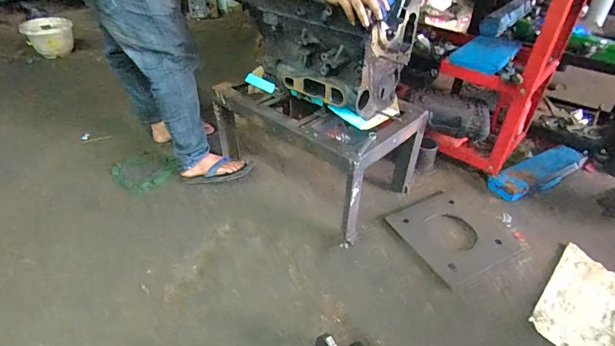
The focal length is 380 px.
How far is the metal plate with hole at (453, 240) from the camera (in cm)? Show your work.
Endpoints: (401, 208), (477, 284)
Physical size ≈ 33.6 cm
Size in pixels = sqrt((477 - 401)^2 + (284 - 208)^2) = 107 px
Depth = focal length * physical size / size in pixels = 380 * 33.6 / 107 = 119.3 cm
